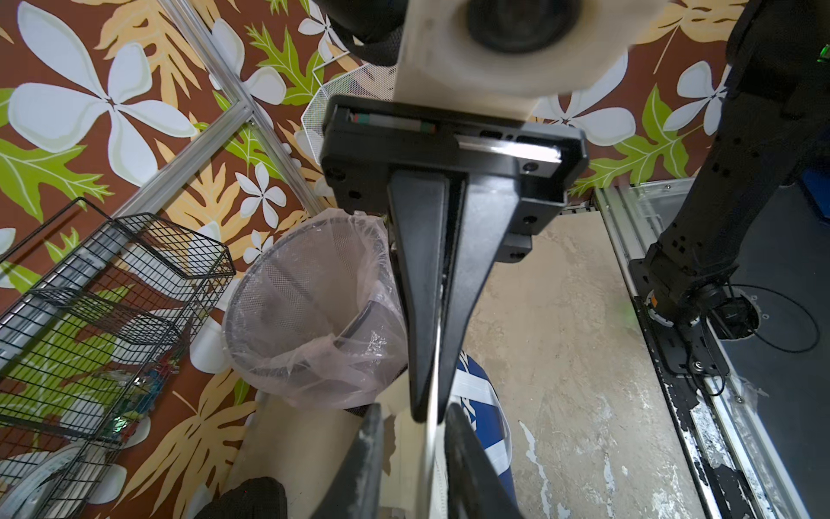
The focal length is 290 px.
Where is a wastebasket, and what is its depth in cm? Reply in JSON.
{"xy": [312, 325], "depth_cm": 53.2}
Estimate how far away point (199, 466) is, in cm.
52.0
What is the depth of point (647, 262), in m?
0.427
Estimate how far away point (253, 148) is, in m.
0.683
